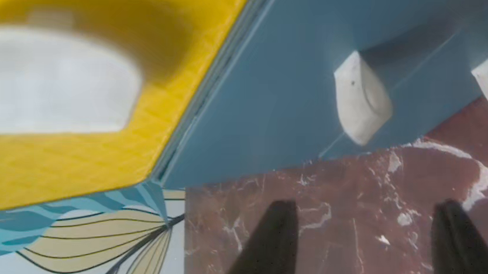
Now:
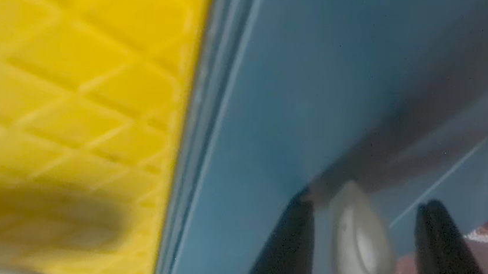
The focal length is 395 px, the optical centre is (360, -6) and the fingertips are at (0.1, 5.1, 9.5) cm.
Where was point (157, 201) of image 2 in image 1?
[218, 36]
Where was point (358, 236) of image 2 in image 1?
[366, 88]
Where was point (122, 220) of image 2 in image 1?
[185, 50]
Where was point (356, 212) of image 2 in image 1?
[363, 74]
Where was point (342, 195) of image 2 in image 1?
[351, 62]
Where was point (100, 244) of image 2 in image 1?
[161, 73]
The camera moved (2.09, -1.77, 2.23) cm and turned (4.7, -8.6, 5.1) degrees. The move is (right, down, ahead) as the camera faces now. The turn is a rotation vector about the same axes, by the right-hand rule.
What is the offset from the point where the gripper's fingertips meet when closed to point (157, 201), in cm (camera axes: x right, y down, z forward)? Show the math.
Same point in image 1: (218, 36)
Lens distortion: small
Corrected for the turn = (218, 36) rotated by (-4.7, 8.6, -5.1) degrees = (286, 76)
Shift in x = 286 − 157 = 129 px
Pixels from centre = 286 − 360 = -74 px
Depth = (focal length × move right − pixels from centre × move ahead) ÷ shift = (395 × 2.09 − (-74) × 2.23) ÷ 129 = (825.55 − (-165.02)) ÷ 129 = 990.57 ÷ 129 = 7.7 cm
Right of the camera ≈ -4.0 cm
Down from the camera ≈ 3.8 cm
Offset = (right, down, depth) − fingertips = (-4.0, 3.8, 7.7) − (0.1, 5.1, 9.5) = (-4.1, -1.3, -1.8) cm
Between the fingers? no
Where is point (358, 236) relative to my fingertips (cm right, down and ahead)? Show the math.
Same point in image 1: (366, 88)
Lens distortion: small
Corrected for the turn = (366, 88) rotated by (-4.7, 8.6, -5.1) degrees = (437, 121)
Shift in y = 121 − 236 = -115 px
Pixels from centre = 121 − (-6) = 127 px
Depth = (focal length × move down − pixels from centre × move ahead) ÷ shift = (395 × (-1.77) − 127 × 2.23) ÷ (-115) = (-699.15 − 283.21) ÷ (-115) = -982.36 ÷ (-115) = 8.5 cm
Right of the camera ≈ 0.0 cm
Down from the camera ≈ 4.9 cm
Offset = (right, down, depth) − fingertips = (0.0, 4.9, 8.5) − (0.1, 5.1, 9.5) = (-0.1, -0.2, -1.0) cm
Between the fingers? yes
